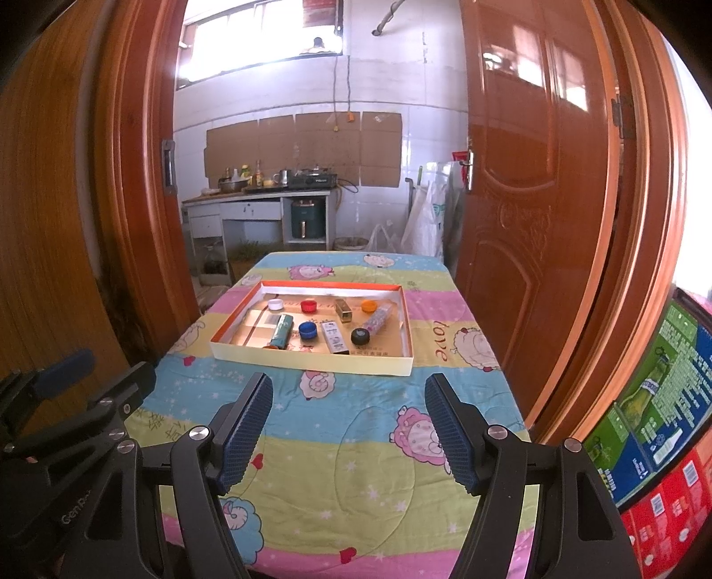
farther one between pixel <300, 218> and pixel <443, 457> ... pixel <300, 218>
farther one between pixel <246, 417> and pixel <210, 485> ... pixel <246, 417>
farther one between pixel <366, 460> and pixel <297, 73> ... pixel <297, 73>
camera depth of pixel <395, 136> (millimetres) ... 1935
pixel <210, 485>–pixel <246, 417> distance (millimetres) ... 31
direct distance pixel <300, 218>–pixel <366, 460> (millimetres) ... 1888
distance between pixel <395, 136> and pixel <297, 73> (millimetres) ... 1053
